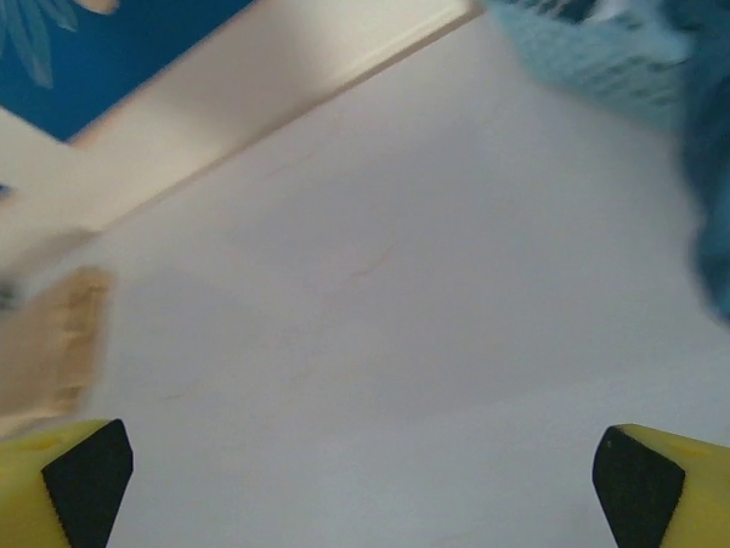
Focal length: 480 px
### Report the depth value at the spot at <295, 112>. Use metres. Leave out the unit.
0.550

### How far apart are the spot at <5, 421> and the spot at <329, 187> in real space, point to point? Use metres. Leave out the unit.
0.500

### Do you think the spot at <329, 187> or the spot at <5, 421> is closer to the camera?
spot at <329, 187>

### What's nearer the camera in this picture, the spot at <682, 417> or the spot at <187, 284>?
spot at <682, 417>

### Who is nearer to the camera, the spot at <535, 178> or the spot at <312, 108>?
spot at <535, 178>

